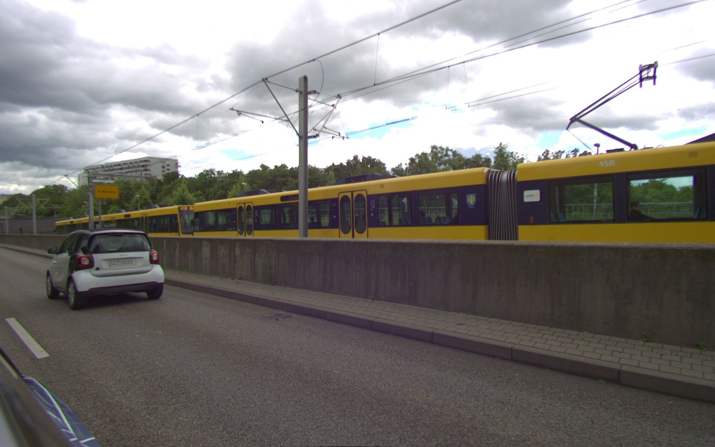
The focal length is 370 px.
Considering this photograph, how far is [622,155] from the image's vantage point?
29.4ft

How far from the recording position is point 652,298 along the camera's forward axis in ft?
13.5

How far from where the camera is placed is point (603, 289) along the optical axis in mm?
4379

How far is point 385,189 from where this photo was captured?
13304 mm

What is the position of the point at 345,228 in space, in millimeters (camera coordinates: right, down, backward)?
(-262, 227, -14536)

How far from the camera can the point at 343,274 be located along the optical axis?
7100 mm

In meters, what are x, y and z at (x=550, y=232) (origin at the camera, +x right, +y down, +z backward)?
(5.42, 0.27, -10.16)

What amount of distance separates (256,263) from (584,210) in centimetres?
834

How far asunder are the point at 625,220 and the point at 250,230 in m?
15.4

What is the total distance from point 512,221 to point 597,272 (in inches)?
250

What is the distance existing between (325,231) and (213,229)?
29.7ft

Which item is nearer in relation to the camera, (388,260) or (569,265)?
(569,265)

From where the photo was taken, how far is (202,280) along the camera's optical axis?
386 inches

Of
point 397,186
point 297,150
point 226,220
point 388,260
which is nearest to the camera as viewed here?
point 388,260

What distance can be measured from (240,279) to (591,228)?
8996 millimetres

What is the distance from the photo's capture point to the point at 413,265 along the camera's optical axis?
6.12 meters

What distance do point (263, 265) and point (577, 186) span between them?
8.13 meters

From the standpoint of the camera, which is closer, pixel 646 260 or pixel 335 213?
pixel 646 260

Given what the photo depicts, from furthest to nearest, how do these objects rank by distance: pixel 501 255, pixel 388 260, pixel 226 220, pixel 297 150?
pixel 226 220 > pixel 297 150 > pixel 388 260 > pixel 501 255

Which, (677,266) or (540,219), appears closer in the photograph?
(677,266)

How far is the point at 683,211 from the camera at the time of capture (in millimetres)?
8448

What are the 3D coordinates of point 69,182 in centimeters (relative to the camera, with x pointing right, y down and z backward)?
(-2570, -353, -3386)

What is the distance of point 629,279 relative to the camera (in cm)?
422
